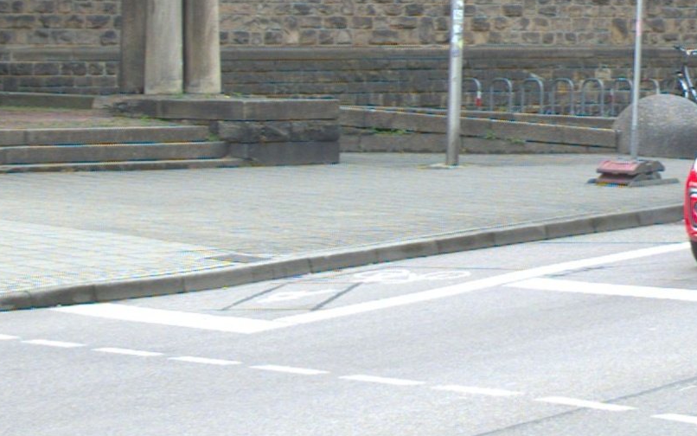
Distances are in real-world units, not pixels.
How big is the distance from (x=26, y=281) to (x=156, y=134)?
11.2 meters

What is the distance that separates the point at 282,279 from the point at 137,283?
4.37 ft

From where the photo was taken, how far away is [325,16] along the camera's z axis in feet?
135

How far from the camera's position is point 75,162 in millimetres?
28571

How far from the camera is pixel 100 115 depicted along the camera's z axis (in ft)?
104

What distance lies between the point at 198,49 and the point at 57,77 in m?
7.41

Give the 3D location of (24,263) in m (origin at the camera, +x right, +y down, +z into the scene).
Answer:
(-2.14, 0.30, 19.64)

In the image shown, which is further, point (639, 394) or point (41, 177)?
point (41, 177)

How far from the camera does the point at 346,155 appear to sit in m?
30.3

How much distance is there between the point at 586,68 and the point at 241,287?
25320mm

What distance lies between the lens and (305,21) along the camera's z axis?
4090cm

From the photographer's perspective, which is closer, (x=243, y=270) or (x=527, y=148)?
(x=243, y=270)

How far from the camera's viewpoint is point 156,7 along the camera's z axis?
31.6 metres

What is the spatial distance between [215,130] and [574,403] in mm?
17661

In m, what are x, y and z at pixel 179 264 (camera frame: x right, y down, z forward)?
(-1.11, 0.30, 19.64)

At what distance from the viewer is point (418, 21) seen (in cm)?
4208

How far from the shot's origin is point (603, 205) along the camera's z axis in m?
26.1

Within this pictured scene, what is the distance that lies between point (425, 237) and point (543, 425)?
10.3 metres

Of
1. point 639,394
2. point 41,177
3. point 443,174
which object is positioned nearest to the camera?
point 639,394

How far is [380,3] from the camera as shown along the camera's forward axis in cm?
4165

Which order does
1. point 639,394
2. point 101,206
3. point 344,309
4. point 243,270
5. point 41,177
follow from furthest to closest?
point 41,177 > point 101,206 > point 243,270 > point 344,309 > point 639,394

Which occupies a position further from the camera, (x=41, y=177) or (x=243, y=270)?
(x=41, y=177)

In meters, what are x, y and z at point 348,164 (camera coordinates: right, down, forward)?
(0.00, -0.54, 30.23)
